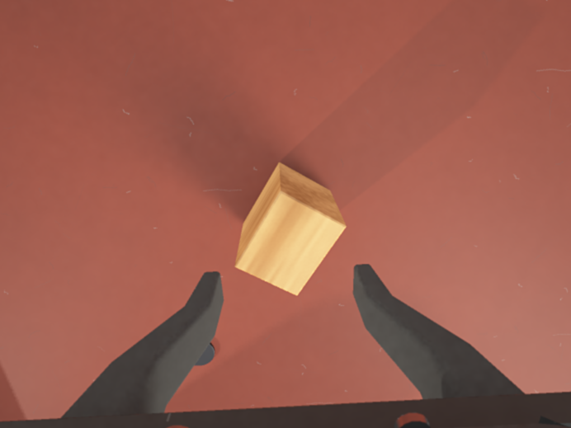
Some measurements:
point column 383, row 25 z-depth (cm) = 13.1
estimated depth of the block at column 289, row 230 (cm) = 12.1
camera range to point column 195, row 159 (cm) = 14.9
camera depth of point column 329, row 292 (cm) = 18.0
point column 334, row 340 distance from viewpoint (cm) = 19.3
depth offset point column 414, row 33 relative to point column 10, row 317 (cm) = -4.8
